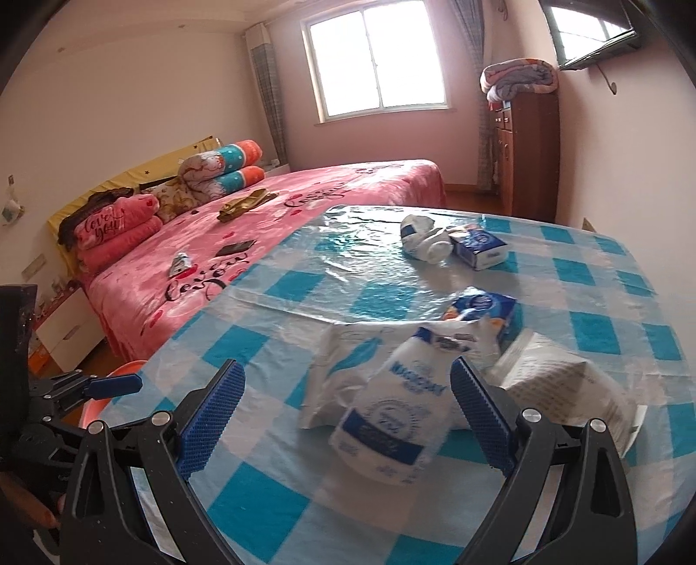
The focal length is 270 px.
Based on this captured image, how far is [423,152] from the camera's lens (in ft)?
7.845

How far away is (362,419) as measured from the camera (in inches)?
5.40

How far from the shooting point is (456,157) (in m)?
2.277

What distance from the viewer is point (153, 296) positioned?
62.7 centimetres

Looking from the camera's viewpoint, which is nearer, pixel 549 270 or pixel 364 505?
pixel 364 505

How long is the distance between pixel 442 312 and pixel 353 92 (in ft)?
9.923

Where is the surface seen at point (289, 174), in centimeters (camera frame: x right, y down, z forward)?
(-49.9, -93.1, 202.7)

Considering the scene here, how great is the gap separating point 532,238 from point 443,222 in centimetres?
14.9

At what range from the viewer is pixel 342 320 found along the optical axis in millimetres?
257

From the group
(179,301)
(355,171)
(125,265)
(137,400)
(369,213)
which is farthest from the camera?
(355,171)

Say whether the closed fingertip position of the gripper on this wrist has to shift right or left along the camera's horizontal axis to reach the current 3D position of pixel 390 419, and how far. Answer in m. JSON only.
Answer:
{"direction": "right", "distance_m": 0.021}

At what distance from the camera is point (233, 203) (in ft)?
3.845

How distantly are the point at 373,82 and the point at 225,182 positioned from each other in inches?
72.98

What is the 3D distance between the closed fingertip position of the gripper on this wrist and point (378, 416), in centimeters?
3.7

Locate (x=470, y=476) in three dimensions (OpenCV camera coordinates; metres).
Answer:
(0.072, 0.114, 0.120)

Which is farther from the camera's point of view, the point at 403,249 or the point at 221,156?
the point at 221,156

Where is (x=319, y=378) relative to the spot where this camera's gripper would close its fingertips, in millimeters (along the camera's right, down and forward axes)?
(-23, 29, 57)

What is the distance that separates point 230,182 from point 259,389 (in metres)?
2.110

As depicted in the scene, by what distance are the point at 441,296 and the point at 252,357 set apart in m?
0.194

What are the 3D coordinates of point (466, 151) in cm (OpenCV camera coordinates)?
(113.5, -132.5, 219.5)

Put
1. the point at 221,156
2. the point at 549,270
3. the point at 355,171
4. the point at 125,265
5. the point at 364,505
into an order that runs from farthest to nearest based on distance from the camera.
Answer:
the point at 221,156 → the point at 355,171 → the point at 125,265 → the point at 549,270 → the point at 364,505

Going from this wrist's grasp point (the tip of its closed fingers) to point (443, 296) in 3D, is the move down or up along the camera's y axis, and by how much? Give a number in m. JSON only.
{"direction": "up", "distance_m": 0.028}

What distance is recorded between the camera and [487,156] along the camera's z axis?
6.685 feet

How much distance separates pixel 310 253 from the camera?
38.3 cm

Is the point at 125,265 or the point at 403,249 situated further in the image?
the point at 125,265

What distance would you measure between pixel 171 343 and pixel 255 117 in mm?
3375

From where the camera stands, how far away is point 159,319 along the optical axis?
0.495m
